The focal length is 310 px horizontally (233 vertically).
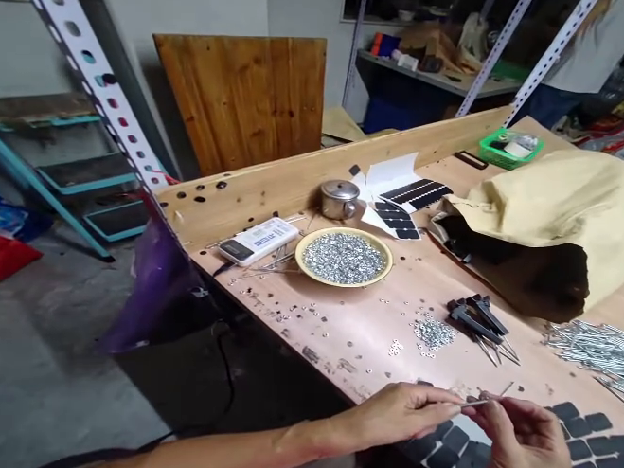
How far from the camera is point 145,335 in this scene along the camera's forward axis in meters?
0.826

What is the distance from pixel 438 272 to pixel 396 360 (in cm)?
25.2

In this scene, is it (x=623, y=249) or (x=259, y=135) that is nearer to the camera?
(x=623, y=249)

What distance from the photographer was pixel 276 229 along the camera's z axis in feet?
2.023

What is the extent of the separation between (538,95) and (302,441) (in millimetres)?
2282

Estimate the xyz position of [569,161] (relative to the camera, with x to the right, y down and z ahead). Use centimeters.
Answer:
(67.8, -26.0, 73.8)

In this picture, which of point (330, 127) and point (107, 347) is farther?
point (330, 127)

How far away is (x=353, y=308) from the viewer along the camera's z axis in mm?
508

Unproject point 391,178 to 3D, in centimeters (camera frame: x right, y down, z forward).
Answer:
(21.8, -20.1, 83.1)

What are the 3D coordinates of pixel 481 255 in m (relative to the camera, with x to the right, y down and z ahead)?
(0.370, 0.059, 0.614)

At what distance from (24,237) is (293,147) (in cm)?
124.9

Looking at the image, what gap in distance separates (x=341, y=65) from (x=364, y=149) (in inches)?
65.97

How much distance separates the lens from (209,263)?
577mm

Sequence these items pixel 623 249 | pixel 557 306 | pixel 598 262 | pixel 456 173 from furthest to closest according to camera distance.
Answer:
pixel 456 173, pixel 557 306, pixel 623 249, pixel 598 262

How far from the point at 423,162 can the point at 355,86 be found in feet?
4.804

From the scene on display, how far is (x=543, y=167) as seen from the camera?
0.714 metres

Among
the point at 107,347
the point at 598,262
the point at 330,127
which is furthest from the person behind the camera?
the point at 330,127

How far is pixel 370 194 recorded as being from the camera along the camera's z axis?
2.549ft

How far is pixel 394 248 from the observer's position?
63.0 centimetres

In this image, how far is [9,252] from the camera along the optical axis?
4.198 ft

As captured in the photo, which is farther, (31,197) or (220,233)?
(31,197)

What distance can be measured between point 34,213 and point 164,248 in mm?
1368

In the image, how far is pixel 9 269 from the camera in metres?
1.341
